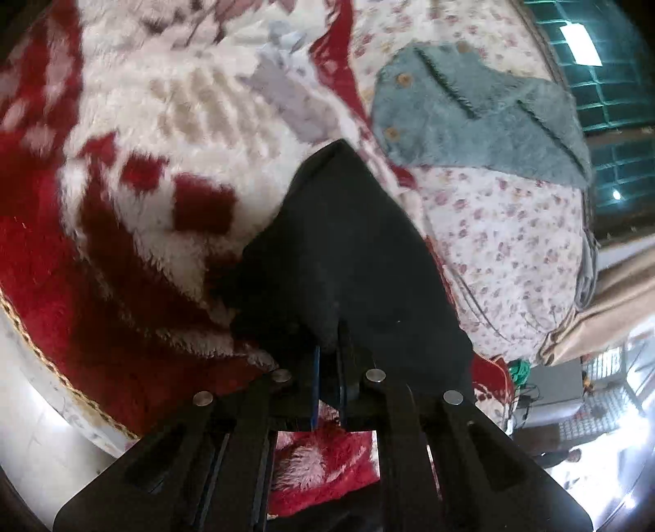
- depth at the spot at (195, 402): 64 mm
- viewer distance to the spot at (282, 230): 121 mm
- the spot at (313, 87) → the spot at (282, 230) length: 221 mm
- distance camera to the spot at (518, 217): 500 mm
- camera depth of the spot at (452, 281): 570 mm
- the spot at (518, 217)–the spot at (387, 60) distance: 486 mm
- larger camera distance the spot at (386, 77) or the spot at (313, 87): the spot at (386, 77)
